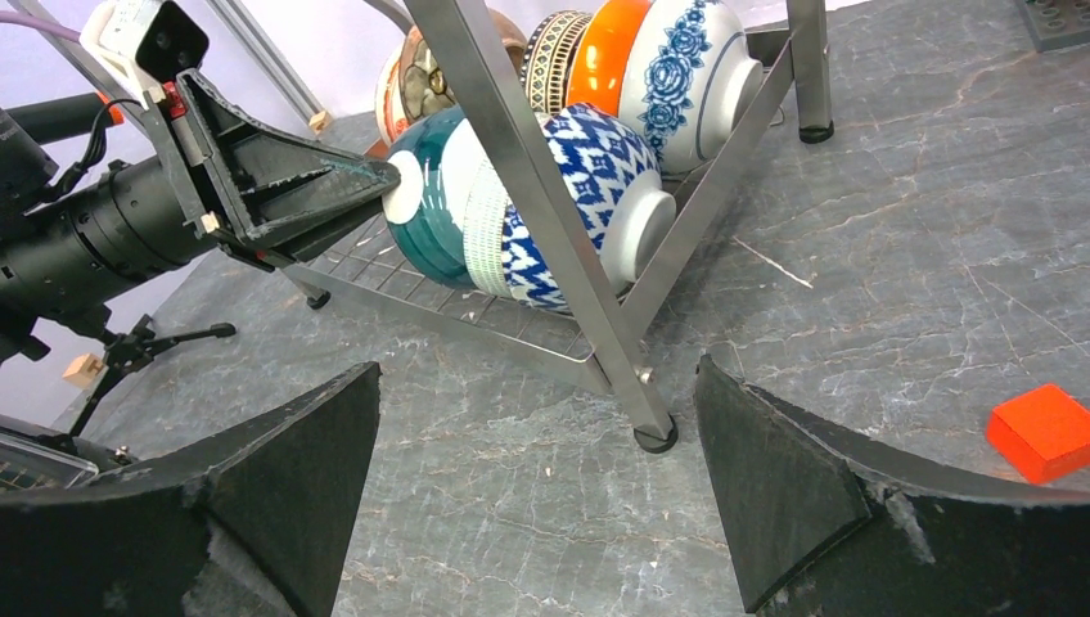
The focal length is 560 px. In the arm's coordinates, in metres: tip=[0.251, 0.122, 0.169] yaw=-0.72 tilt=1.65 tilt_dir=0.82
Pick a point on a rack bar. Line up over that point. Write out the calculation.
Rack bar: pixel (490, 76)
Spot straight below the gripper: (680, 569)
Error right in the picture ≈ 0.005 m, ignoring height (the point only appears left of the landing spot because of the viewpoint)
Error up in the picture ≈ 0.080 m
Picture right, in the arm's axes = (cos(yaw), sin(yaw)) = (cos(-0.72), sin(-0.72)) = (0.752, -0.659)
Picture up, in the arm's axes = (-sin(yaw), cos(yaw)) = (0.659, 0.752)
Move = error right · picture right + error up · picture up = 0.005 · (0.752, -0.659) + 0.080 · (0.659, 0.752) = (0.056, 0.057) m
Goal = tip + move = (0.251, 0.122) + (0.056, 0.057) = (0.307, 0.179) m
Distance to move = √(0.056² + 0.057²) = 0.080 m
Already lined up (within 0.02 m)? 0.080 ≥ 0.02, so no
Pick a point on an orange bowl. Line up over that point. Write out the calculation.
Orange bowl: pixel (599, 61)
Spot straight below the gripper: (680, 569)
Error right in the picture ≈ 0.028 m, ignoring height (the point only appears left of the landing spot because of the viewpoint)
Error up in the picture ≈ 0.231 m
Picture right, in the arm's axes = (cos(yaw), sin(yaw)) = (cos(-0.72), sin(-0.72)) = (0.752, -0.659)
Picture up, in the arm's axes = (-sin(yaw), cos(yaw)) = (0.659, 0.752)
Move = error right · picture right + error up · picture up = 0.028 · (0.752, -0.659) + 0.231 · (0.659, 0.752) = (0.173, 0.155) m
Goal = tip + move = (0.251, 0.122) + (0.173, 0.155) = (0.424, 0.277) m
Distance to move = √(0.173² + 0.155²) = 0.232 m
Already lined up (within 0.02 m)? 0.232 ≥ 0.02, so no
